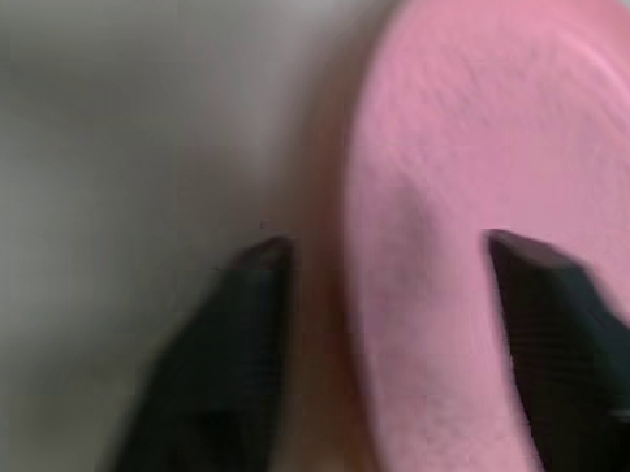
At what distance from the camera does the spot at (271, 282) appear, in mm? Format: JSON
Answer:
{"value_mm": 85}
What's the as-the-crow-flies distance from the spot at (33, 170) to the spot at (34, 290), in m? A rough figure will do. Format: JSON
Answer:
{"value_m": 0.02}
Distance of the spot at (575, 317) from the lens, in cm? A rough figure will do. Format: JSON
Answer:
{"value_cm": 7}
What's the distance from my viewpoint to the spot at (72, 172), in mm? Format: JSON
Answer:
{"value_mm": 90}
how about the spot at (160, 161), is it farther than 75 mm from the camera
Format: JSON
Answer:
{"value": true}
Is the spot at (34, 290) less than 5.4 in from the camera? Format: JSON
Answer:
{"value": true}
